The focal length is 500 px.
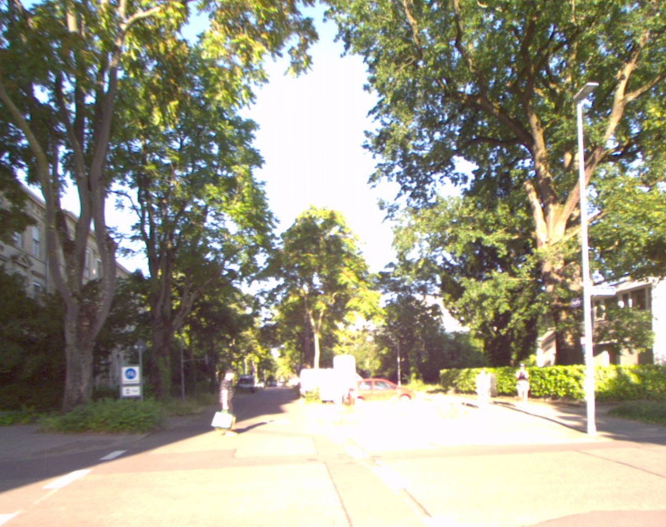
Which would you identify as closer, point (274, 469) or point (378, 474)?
point (378, 474)

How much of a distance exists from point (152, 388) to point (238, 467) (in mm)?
18088

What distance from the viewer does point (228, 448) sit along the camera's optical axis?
466 inches

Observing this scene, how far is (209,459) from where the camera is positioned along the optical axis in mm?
10255

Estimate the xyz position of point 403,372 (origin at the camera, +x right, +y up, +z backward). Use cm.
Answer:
(828, -1276, -5744)

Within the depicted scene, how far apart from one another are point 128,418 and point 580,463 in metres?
12.5

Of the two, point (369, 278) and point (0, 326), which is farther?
point (369, 278)

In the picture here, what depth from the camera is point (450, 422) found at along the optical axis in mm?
16469

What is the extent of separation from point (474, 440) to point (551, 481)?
18.6ft

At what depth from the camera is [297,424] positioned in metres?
18.7

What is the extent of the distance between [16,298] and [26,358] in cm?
388

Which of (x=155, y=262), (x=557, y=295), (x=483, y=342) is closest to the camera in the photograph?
(x=557, y=295)

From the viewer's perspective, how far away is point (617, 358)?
28.1 meters

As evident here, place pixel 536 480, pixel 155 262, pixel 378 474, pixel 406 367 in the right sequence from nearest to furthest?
pixel 536 480 → pixel 378 474 → pixel 155 262 → pixel 406 367

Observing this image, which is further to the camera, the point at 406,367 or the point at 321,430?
the point at 406,367

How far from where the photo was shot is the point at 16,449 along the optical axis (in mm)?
12615

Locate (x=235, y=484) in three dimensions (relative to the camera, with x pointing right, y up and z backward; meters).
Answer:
(-1.55, -3.44, -7.42)

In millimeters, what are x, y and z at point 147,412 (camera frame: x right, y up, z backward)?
(-6025, -4819, -15891)

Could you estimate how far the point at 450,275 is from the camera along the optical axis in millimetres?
35480

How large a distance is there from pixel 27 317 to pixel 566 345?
22131 millimetres

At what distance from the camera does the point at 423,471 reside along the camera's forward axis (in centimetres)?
814

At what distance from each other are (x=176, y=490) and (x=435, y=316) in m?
39.9

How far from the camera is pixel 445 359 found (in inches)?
2005
